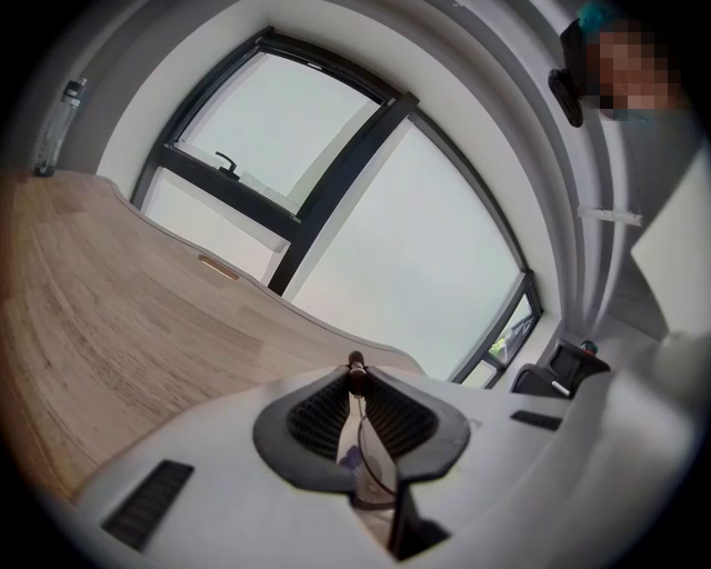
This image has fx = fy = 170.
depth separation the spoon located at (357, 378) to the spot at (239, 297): 0.21 m
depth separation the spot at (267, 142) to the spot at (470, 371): 0.65 m
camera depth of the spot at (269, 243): 0.69 m
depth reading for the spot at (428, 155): 0.74 m
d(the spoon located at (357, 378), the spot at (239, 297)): 0.31 m
